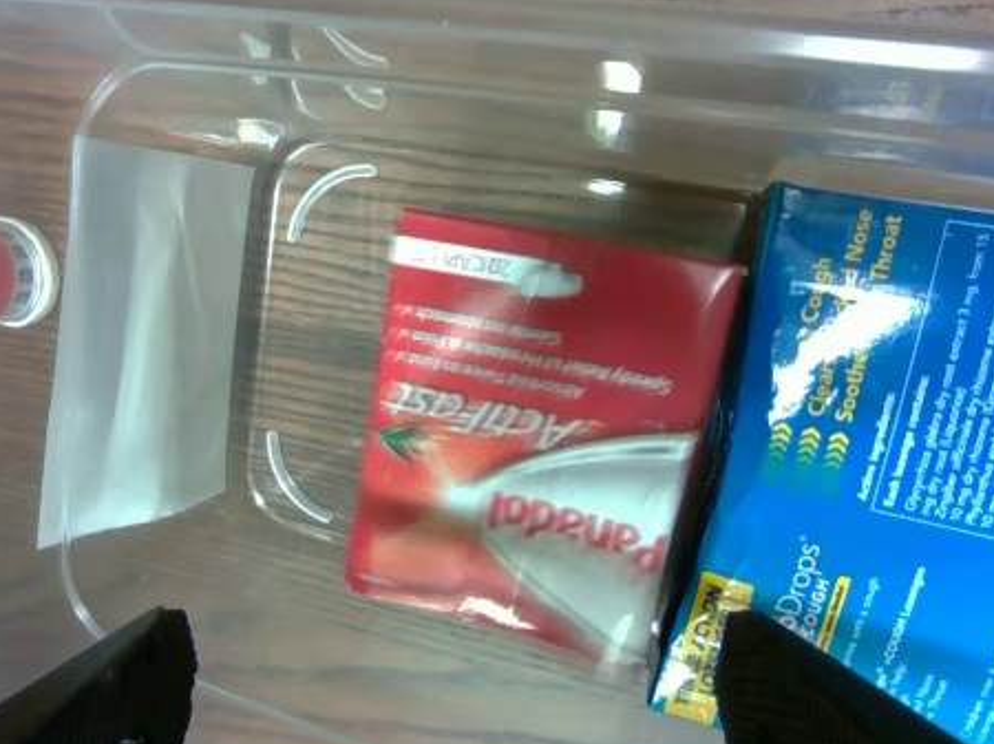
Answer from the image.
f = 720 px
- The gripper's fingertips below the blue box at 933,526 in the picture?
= yes
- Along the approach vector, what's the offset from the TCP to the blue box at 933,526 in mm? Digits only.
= 37
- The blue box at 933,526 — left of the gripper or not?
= no
